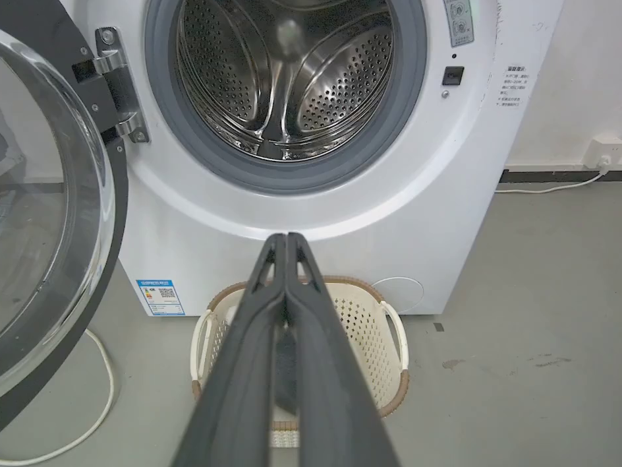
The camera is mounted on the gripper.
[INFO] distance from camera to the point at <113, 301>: 719mm
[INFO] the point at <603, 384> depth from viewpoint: 586mm
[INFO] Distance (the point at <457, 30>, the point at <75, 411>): 811mm
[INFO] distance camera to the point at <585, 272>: 795mm
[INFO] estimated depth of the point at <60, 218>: 319mm
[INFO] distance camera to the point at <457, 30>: 358mm
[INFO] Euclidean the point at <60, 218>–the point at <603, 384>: 885mm
